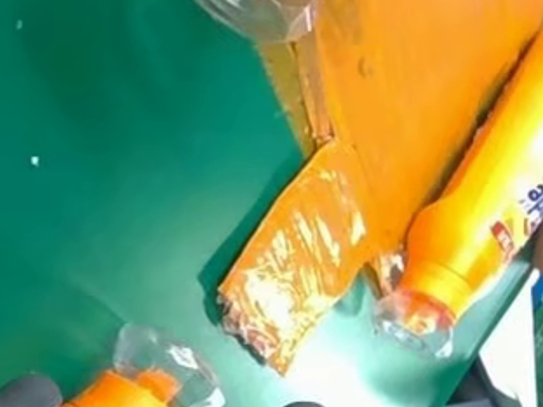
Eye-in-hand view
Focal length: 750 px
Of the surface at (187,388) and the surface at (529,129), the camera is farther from the surface at (529,129).
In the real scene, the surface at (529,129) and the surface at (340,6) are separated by 22.6 centimeters, point to point.
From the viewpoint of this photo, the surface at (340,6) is 44.3 centimeters away.
